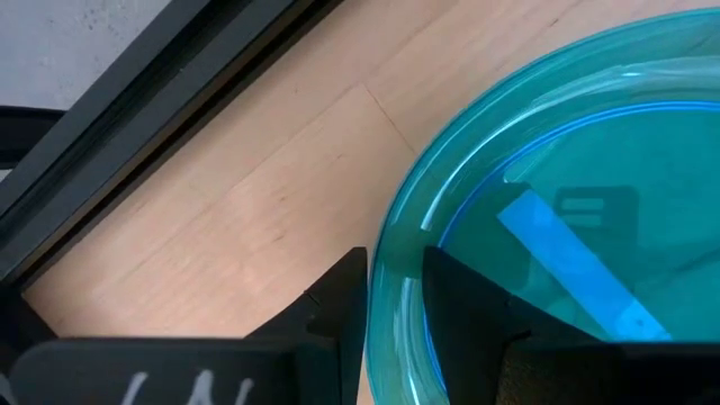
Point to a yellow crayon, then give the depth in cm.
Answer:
not visible
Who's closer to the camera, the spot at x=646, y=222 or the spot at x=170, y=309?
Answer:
spot at x=646, y=222
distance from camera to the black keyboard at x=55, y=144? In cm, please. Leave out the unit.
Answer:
no black keyboard in this image
